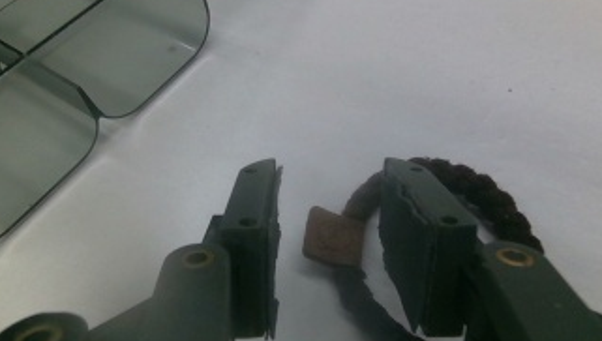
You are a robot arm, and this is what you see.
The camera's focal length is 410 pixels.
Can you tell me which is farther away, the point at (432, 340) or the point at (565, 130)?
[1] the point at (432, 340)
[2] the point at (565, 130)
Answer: 2
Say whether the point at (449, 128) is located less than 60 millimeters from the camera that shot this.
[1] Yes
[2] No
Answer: 2
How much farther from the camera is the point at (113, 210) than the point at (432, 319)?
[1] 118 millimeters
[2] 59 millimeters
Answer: 2
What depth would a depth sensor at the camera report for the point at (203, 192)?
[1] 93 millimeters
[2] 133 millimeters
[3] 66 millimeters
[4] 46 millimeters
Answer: 2
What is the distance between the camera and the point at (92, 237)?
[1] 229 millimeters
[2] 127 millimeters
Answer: 2
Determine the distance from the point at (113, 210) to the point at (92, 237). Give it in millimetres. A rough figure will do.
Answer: 10 millimeters
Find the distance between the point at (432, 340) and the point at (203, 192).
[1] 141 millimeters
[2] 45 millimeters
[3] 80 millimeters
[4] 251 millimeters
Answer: 3
